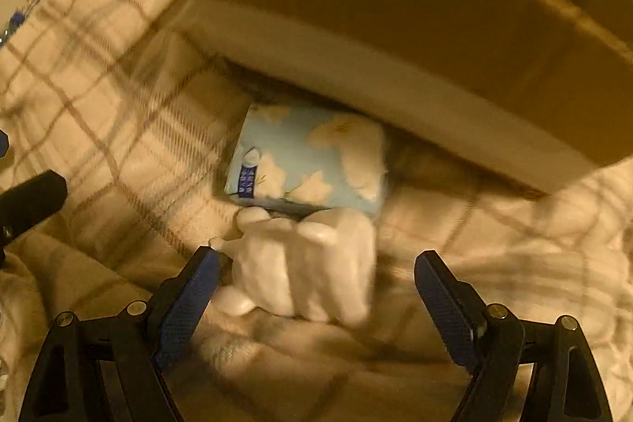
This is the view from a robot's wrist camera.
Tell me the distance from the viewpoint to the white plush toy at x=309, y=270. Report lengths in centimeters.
10.1 centimeters
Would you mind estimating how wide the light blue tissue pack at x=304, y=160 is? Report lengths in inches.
2.9 inches
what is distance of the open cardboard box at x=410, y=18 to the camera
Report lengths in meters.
0.072 meters
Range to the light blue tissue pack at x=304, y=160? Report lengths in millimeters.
129 millimeters
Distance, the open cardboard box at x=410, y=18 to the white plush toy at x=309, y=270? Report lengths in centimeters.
9.3 centimeters
